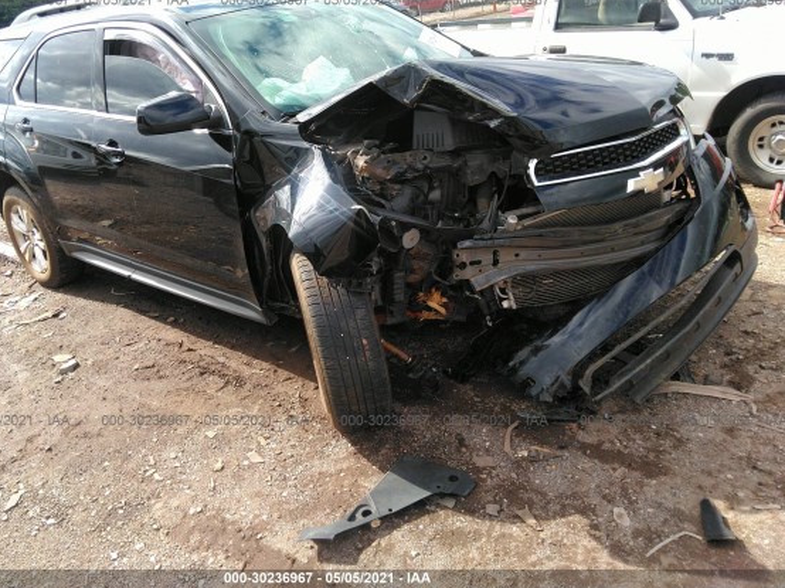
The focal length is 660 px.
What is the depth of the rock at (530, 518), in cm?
231.2
